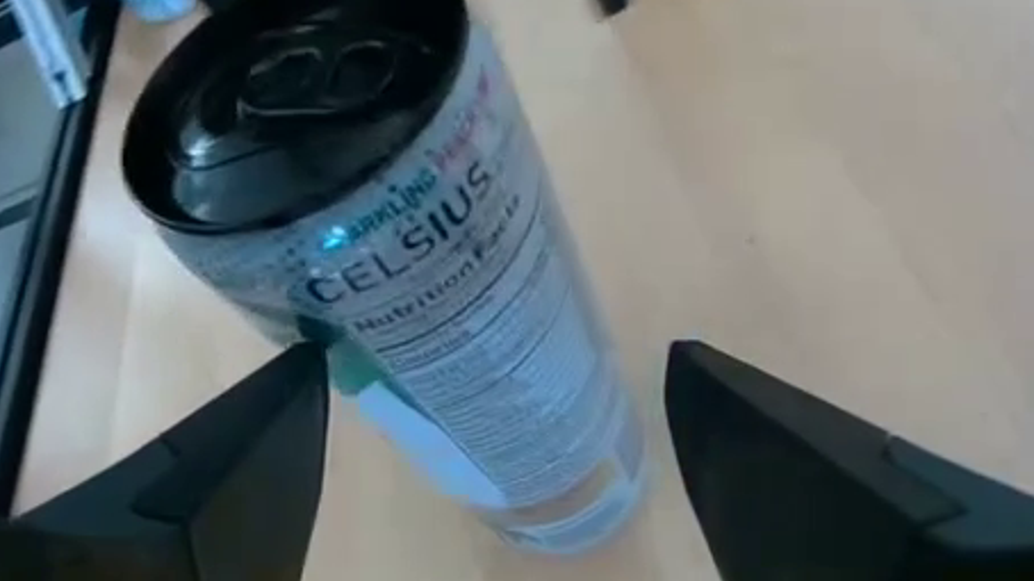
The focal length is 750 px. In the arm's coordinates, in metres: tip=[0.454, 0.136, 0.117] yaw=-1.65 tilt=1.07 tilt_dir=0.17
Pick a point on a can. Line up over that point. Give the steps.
Can: at (390, 272)
Where the gripper would land: (651, 568)
Offset right in the image ≈ -0.006 m
Offset up in the image ≈ 0.005 m
Image right, in the arm's axes = (cos(yaw), sin(yaw)) = (cos(-1.65), sin(-1.65)) = (-0.079, -0.997)
Image up, in the arm's axes = (-sin(yaw), cos(yaw)) = (0.997, -0.079)
Move = offset right * image right + offset up * image up = -0.006 * (-0.079, -0.997) + 0.005 * (0.997, -0.079) = (0.005, 0.006) m
Target = tip + move = (0.454, 0.136) + (0.005, 0.006) = (0.459, 0.142) m
Distance to move = sqrt(0.005^2 + 0.006^2) = 0.008 m
Lined up before moving (within 0.02 m)? 0.008 < 0.02, so yes
